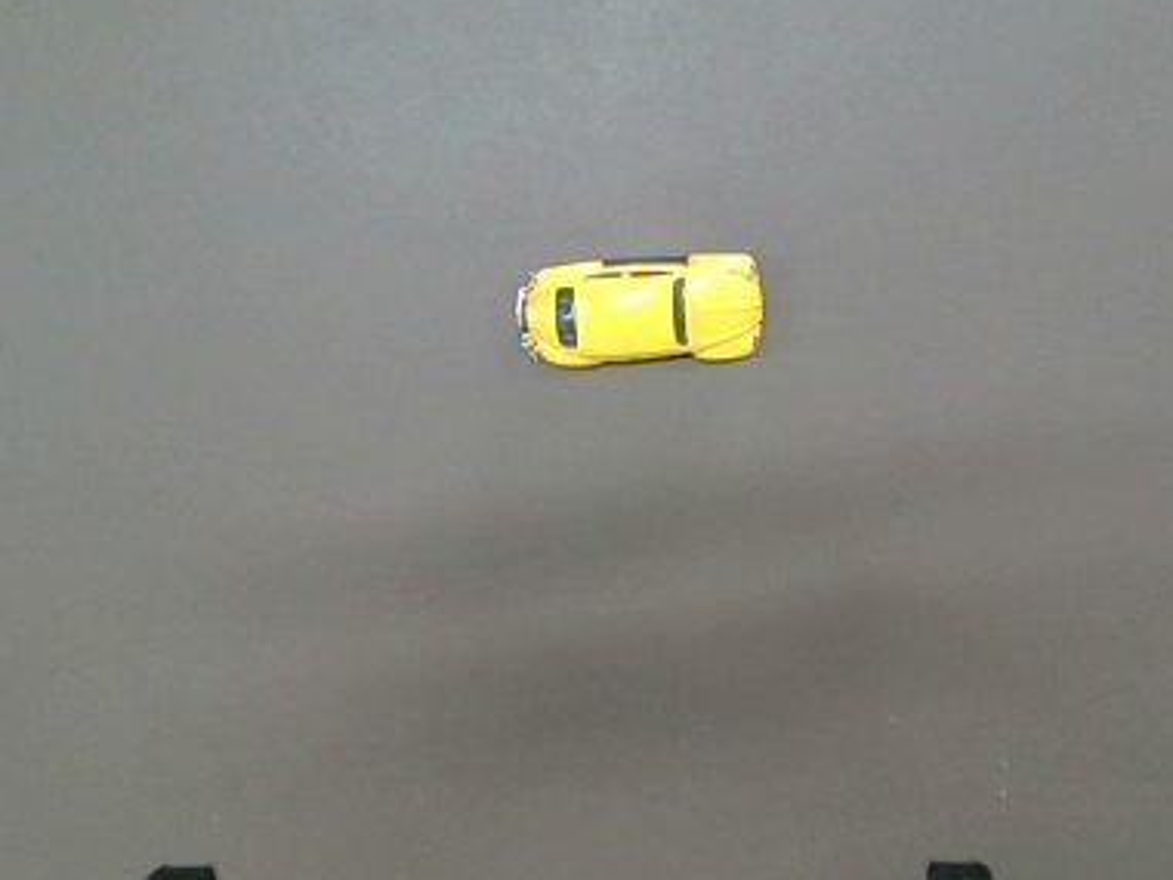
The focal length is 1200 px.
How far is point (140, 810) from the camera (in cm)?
59.2
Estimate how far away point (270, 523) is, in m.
0.57
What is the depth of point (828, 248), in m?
0.55
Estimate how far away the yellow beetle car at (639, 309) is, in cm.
53.6
